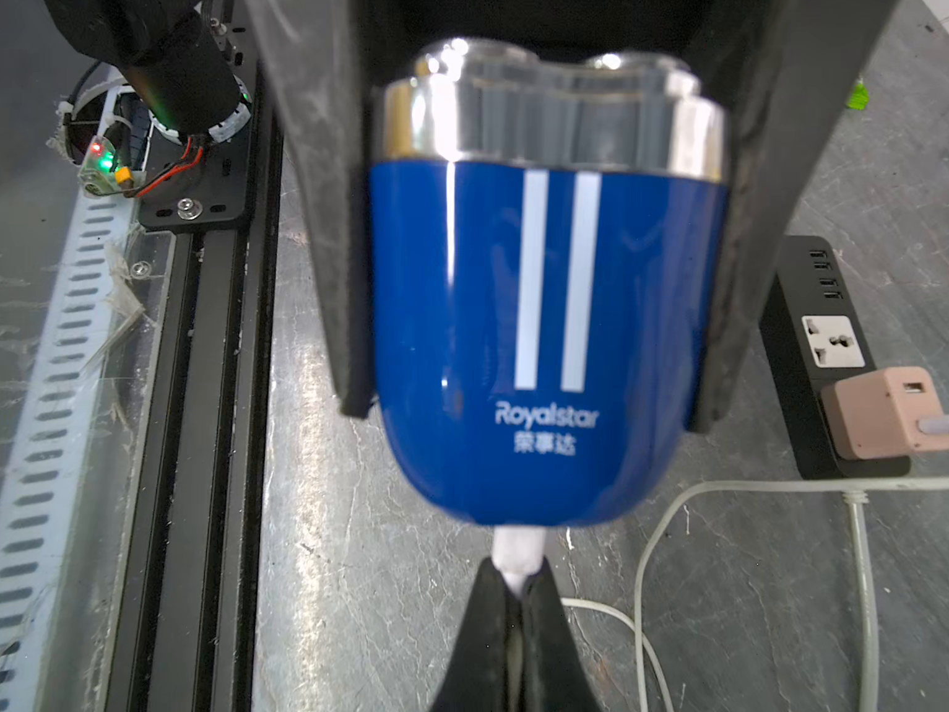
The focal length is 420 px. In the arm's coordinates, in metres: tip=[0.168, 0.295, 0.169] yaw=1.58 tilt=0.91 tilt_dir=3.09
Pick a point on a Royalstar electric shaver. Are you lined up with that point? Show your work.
Royalstar electric shaver: pixel (547, 290)
Spot straight below the gripper: (492, 561)
Error right in the picture: about -0.001 m
Error up in the picture: about 0.034 m
Picture right, in the arm's axes = (cos(yaw), sin(yaw)) = (cos(1.58), sin(1.58)) = (-0.009, 1.000)
Picture up, in the arm's axes = (-sin(yaw), cos(yaw)) = (-1.000, -0.009)
Move = error right * picture right + error up * picture up = -0.001 * (-0.009, 1.000) + 0.034 * (-1.000, -0.009) = (-0.034, -0.001) m
Goal = tip + move = (0.168, 0.295) + (-0.034, -0.001) = (0.134, 0.294) m
Length of the move = sqrt((-0.034)^2 + (-0.001)^2) = 0.034 m
Lined up (within 0.02 m)? 0.034 >= 0.02, so no
